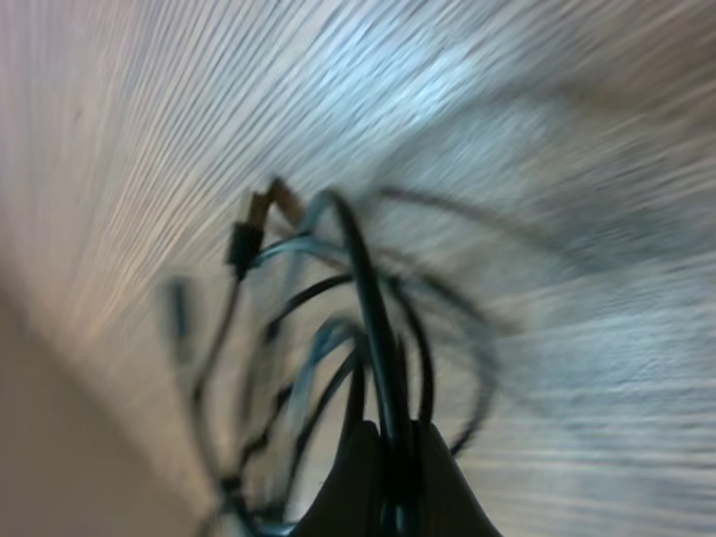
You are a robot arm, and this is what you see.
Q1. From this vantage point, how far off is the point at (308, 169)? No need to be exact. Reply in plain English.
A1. 16 cm, roughly.

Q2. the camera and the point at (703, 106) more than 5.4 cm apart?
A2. yes

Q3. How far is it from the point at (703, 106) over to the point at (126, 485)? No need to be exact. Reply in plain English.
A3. They're about 99 cm apart.

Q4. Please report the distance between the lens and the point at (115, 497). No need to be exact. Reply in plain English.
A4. That's 85 cm.

